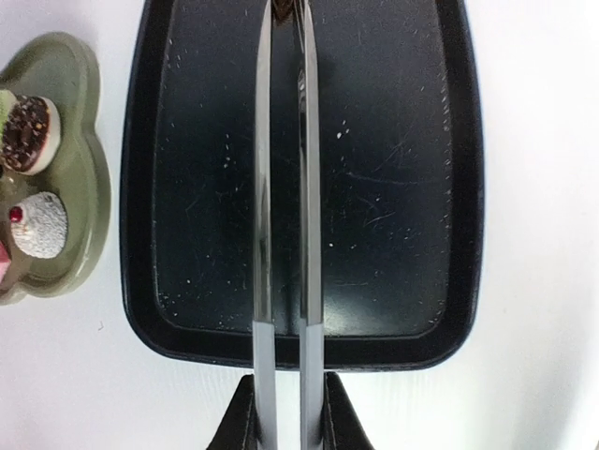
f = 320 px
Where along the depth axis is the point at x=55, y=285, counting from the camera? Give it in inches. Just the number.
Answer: 8.6
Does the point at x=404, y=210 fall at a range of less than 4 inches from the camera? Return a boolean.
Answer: false
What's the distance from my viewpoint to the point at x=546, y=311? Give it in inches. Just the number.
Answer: 8.0
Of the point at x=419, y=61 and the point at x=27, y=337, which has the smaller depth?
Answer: point at x=419, y=61
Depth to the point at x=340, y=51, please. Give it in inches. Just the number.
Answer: 8.1
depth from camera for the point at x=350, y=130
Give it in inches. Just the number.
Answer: 8.2
